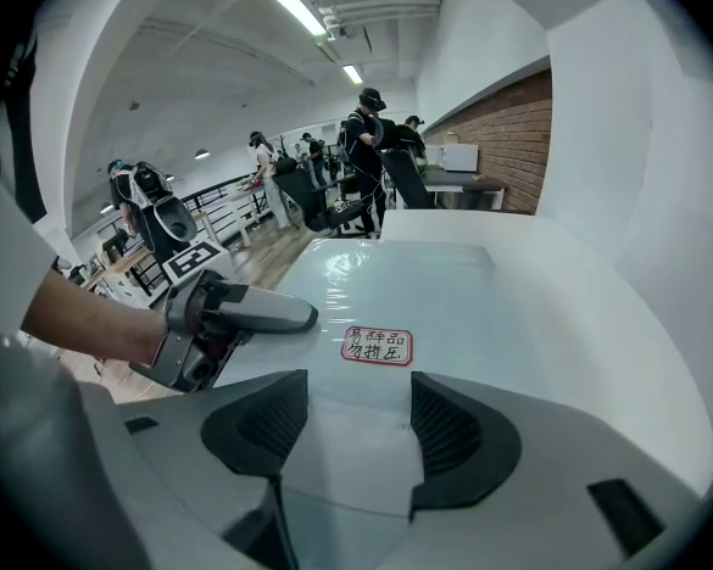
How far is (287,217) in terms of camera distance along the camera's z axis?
2.984m

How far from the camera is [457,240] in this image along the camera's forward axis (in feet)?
1.215

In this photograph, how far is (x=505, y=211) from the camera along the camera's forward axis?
576 millimetres

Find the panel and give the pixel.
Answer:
(402, 286)

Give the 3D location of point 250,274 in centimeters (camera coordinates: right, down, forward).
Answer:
(-129.4, -12.3, 208.0)

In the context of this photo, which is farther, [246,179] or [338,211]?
[246,179]

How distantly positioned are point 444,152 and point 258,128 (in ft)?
16.707

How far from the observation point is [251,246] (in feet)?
9.084

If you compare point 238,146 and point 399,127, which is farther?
point 238,146

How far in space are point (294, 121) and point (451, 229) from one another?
20.235 feet

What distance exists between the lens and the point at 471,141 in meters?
1.407

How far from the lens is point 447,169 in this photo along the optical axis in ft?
4.787

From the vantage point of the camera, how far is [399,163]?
820 millimetres

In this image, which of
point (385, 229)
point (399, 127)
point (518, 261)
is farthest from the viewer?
point (399, 127)

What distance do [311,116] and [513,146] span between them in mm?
5684

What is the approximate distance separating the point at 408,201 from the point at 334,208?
3.523ft

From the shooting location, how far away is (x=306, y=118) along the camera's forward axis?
413.9 centimetres

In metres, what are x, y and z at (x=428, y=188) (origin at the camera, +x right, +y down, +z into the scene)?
(0.487, -0.662, 1.114)
